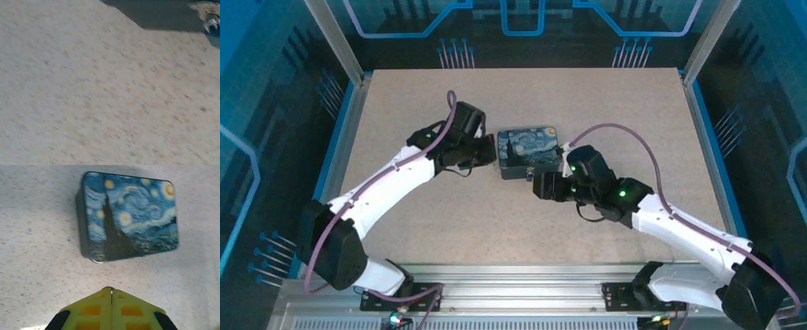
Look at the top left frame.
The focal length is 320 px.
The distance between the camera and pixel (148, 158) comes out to 26.4 centimetres.
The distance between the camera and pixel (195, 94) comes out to 25.4 centimetres.
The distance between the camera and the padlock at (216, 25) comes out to 21.7 centimetres.
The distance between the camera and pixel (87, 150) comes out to 29.6 centimetres.
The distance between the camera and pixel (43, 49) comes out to 35.1 centimetres.
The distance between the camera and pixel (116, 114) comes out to 28.7 centimetres.
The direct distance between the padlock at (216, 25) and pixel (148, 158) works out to 11.9 centimetres.
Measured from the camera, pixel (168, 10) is 22.1 centimetres away.
